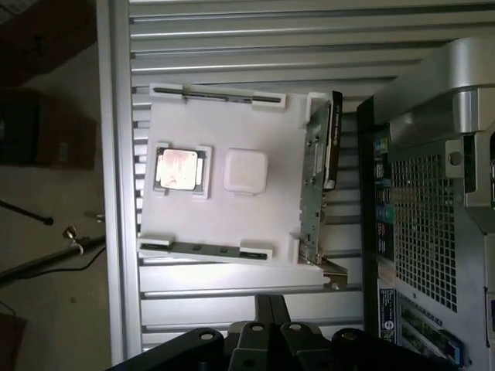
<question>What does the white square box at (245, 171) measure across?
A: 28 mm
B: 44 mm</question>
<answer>A</answer>
